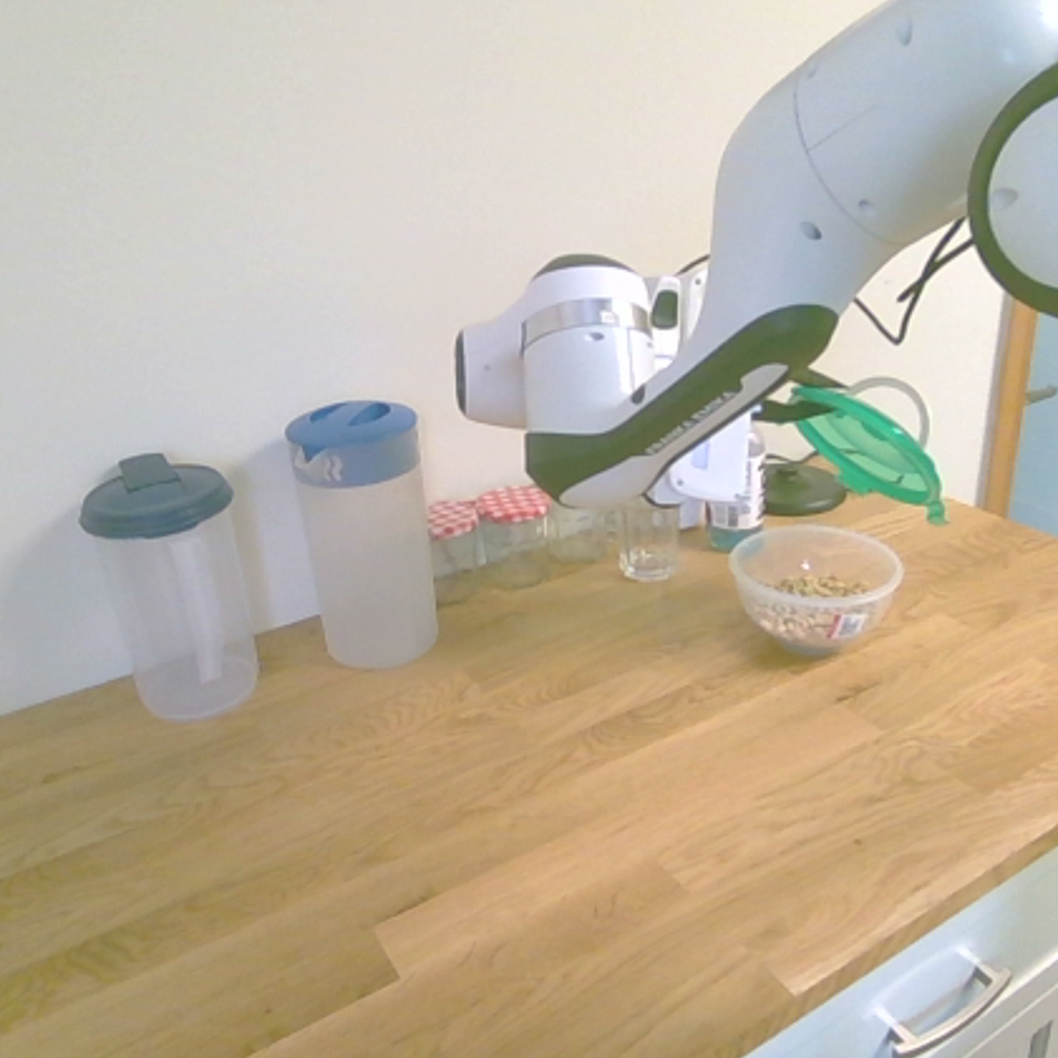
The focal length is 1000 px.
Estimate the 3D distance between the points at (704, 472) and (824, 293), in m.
0.326
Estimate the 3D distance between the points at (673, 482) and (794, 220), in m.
0.358
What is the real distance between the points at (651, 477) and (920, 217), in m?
0.252
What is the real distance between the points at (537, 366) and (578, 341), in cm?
3.5
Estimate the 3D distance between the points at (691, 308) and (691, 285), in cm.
1.8
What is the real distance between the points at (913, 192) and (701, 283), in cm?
35.0
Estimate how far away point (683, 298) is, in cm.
80.4
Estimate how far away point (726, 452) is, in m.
0.847
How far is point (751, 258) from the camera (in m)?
0.525
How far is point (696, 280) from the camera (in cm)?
80.5
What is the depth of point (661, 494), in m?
0.853
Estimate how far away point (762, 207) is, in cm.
51.0
